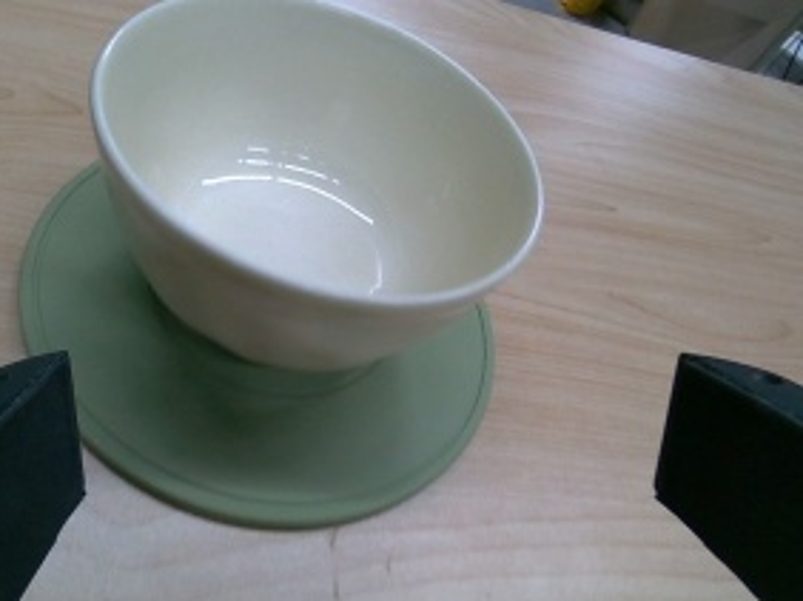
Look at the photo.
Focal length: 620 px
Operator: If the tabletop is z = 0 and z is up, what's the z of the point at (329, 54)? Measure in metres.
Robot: about 0.054 m
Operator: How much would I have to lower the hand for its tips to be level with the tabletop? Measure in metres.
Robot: about 0.072 m
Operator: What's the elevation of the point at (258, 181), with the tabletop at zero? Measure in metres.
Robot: about 0.015 m
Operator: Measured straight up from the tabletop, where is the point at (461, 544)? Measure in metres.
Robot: about 0.000 m
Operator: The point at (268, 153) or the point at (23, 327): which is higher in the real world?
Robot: the point at (268, 153)
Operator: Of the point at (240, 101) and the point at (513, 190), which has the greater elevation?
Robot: the point at (513, 190)
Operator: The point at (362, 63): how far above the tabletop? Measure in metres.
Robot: about 0.055 m
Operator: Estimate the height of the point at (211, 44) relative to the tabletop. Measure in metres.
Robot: about 0.055 m
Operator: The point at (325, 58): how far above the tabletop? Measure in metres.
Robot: about 0.053 m
